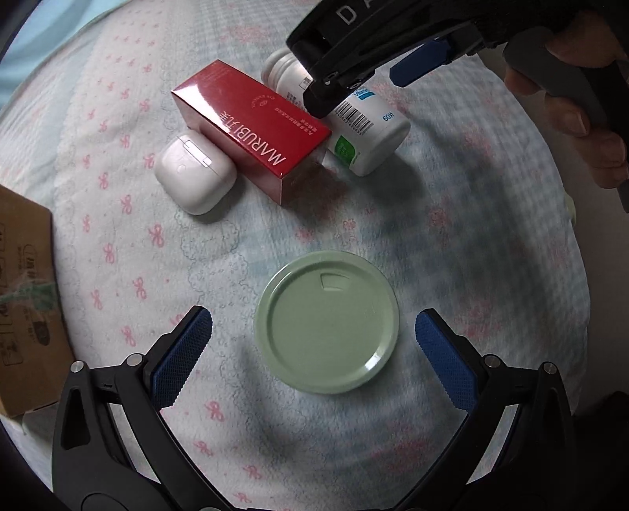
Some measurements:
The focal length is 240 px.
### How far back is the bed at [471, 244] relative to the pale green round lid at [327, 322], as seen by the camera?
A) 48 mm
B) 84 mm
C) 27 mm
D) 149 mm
C

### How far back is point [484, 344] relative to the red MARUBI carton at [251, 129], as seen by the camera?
21 mm.

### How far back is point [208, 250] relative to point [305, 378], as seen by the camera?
22 mm.

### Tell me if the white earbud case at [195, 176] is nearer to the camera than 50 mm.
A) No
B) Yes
A

